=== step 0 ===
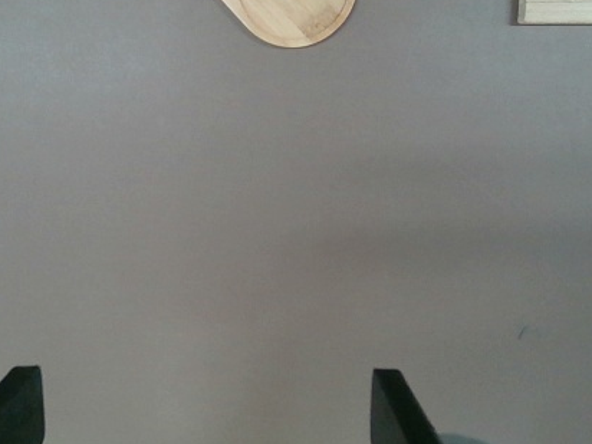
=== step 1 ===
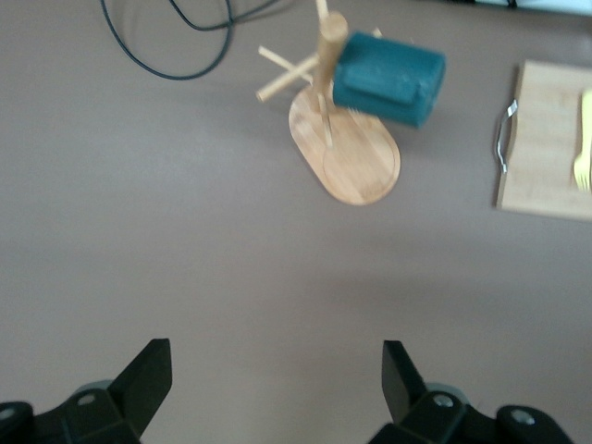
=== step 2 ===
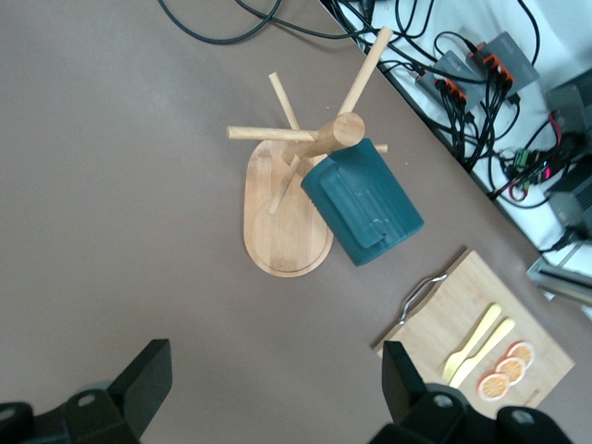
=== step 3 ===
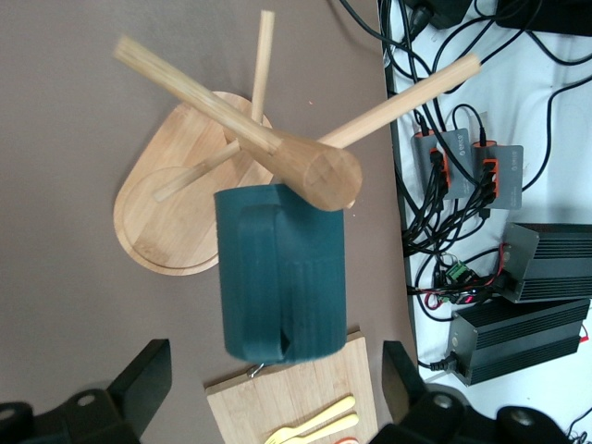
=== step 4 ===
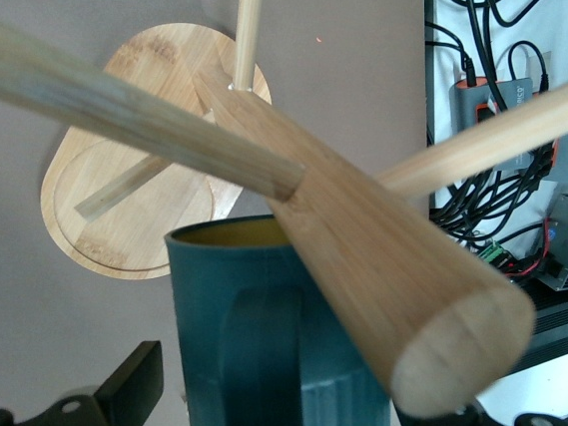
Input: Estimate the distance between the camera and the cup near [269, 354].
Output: Close to 9.0 cm.
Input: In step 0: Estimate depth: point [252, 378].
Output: Somewhere near 69.2 cm.
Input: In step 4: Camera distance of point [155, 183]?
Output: Approximately 31.5 cm.
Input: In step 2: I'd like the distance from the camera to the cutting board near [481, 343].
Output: 62.7 cm or so.
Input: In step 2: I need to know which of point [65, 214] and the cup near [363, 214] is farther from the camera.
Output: Point [65, 214] lies farther out.
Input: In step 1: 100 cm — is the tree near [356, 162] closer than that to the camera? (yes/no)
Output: yes
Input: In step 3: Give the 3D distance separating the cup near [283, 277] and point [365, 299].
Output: Roughly 37.3 cm.
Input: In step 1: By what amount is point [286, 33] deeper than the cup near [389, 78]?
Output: It's 24.7 cm deeper.
